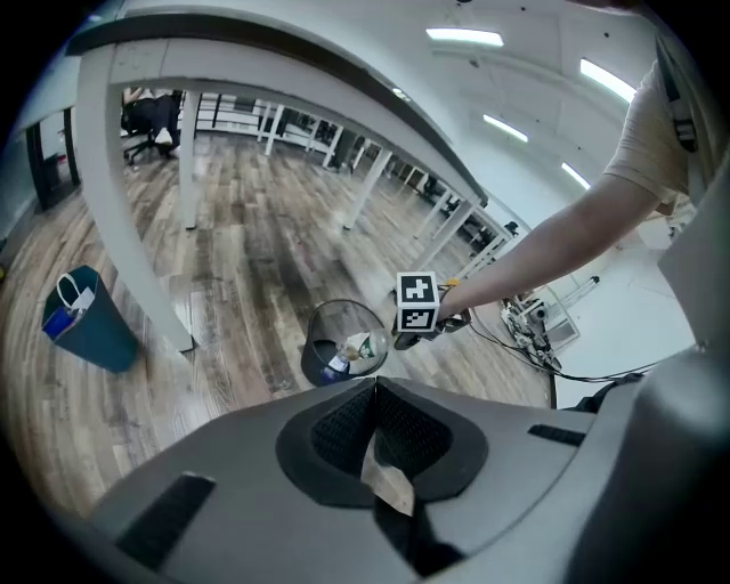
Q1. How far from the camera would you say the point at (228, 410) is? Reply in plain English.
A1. Around 0.376 metres.

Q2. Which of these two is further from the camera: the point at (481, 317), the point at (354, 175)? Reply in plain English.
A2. The point at (354, 175), by depth.

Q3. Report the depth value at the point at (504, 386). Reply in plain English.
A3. The camera is 1.140 metres from the point at (504, 386).

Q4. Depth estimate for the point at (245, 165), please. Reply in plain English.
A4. It's roughly 1.300 metres from the lens.

